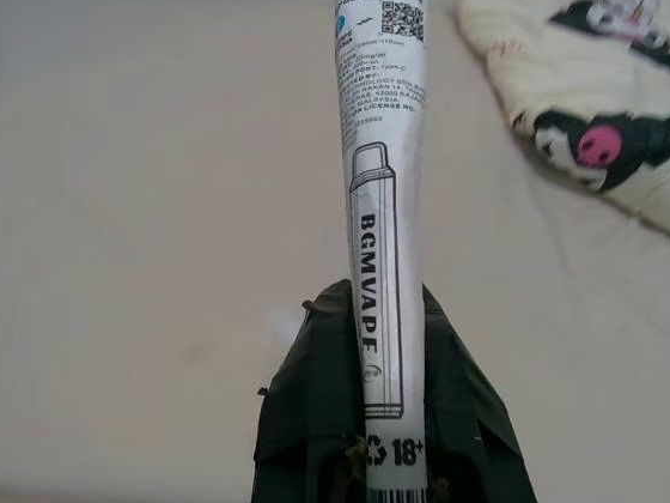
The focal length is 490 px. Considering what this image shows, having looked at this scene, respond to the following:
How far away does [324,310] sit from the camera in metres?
0.081

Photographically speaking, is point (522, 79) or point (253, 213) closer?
point (253, 213)

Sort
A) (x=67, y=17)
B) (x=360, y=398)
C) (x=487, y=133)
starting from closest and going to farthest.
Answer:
(x=360, y=398)
(x=487, y=133)
(x=67, y=17)

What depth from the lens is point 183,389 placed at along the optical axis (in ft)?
1.209

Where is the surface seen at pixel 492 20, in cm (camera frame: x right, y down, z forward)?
(23.4, -34.3, 72.3)

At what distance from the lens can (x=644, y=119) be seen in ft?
1.559

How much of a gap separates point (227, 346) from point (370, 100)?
33.7 cm

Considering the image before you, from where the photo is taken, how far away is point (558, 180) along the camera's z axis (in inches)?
21.37

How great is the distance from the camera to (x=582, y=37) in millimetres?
675

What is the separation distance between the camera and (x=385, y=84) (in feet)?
0.282

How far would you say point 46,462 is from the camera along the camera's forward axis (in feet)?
1.105

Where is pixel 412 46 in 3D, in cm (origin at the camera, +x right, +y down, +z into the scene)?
(1.4, -3.8, 8.9)

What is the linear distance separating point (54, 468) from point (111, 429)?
0.141ft

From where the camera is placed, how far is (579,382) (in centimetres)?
38.4

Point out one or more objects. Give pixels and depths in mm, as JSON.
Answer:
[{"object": "packet", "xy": [381, 234], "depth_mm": 76}]

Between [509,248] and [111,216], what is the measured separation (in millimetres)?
397

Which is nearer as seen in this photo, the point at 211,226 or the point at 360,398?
the point at 360,398

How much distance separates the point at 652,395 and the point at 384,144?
0.397 m
